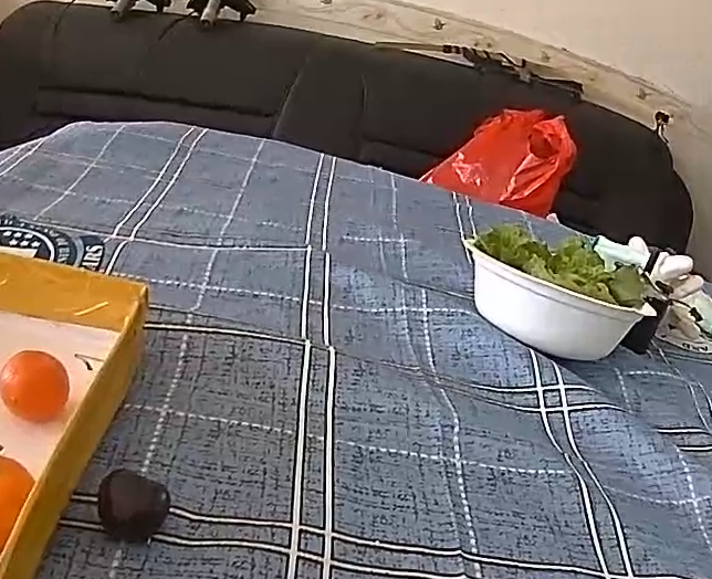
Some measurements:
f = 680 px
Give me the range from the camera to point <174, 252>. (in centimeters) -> approx. 50 centimeters
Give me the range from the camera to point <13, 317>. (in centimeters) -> approx. 37 centimeters
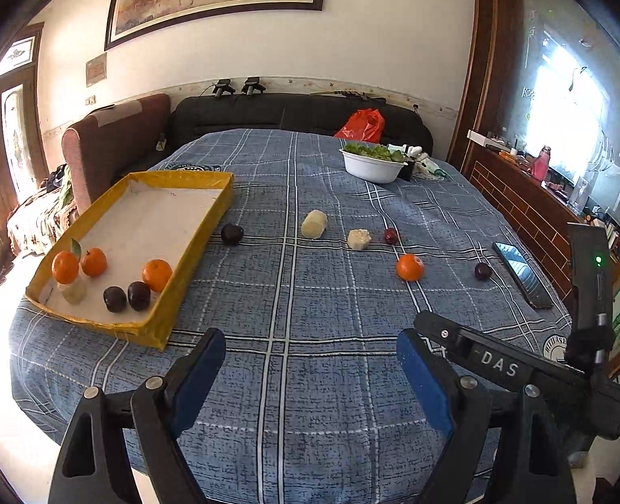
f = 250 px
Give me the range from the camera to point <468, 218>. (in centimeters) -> approx. 45 centimeters
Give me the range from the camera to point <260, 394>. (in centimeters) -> approx. 17 centimeters
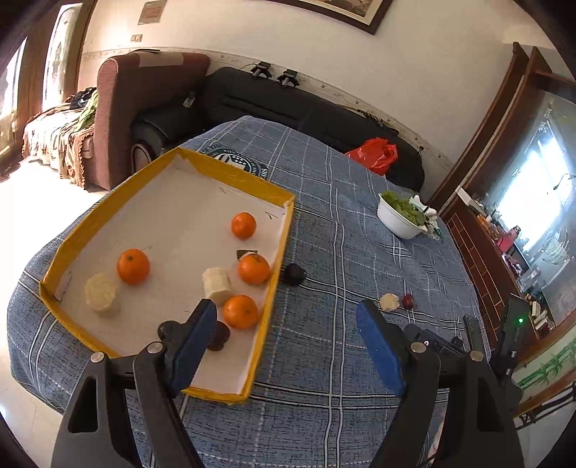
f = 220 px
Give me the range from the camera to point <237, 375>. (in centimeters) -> approx. 18 centimeters
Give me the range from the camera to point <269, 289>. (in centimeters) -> approx. 24 centimeters
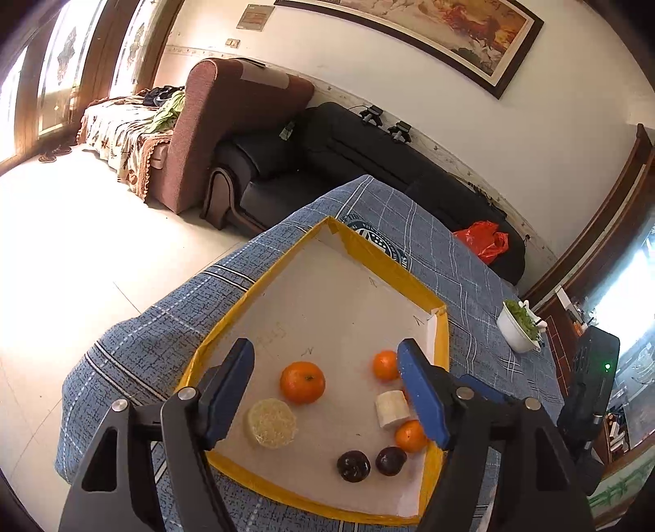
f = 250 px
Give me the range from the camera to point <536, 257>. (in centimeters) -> approx. 150 centimeters
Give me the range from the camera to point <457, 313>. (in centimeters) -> approx. 44 centimeters
